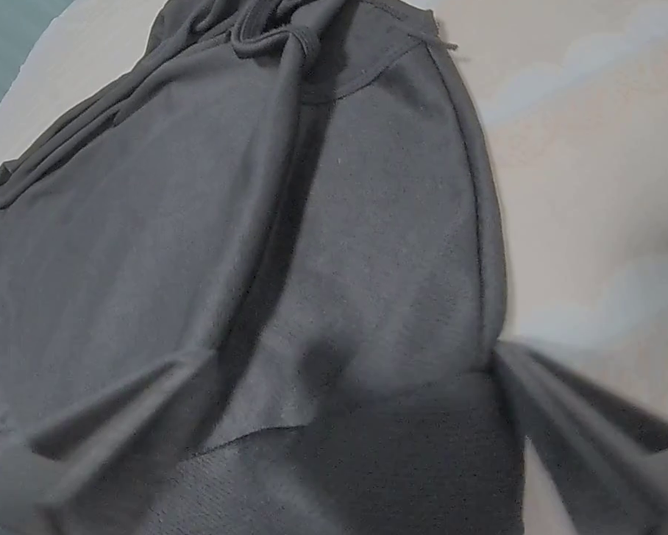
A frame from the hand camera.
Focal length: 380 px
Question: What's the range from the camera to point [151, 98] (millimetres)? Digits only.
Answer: 236

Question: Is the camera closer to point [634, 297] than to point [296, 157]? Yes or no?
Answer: Yes.

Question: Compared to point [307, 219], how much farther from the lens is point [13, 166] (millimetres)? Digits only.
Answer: 228

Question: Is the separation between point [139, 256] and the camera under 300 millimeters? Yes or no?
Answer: Yes.

